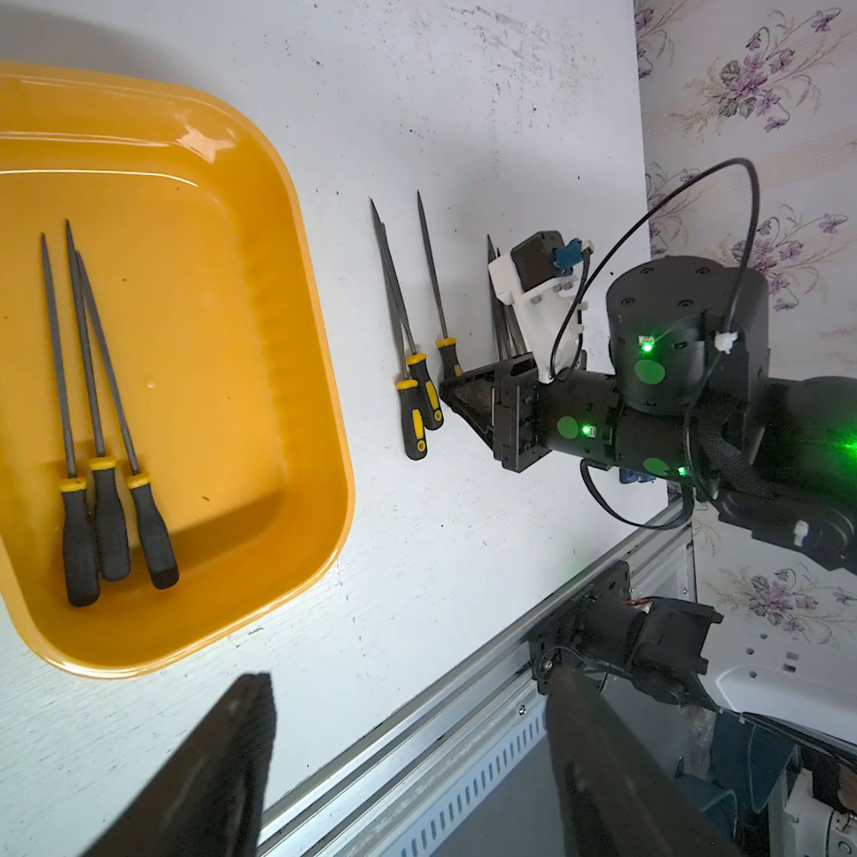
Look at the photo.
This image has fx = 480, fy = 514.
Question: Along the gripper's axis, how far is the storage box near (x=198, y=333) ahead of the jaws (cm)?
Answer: That'd be 22.3 cm.

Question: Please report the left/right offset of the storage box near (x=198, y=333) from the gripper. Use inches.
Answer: It comes to 5.2 in to the left.

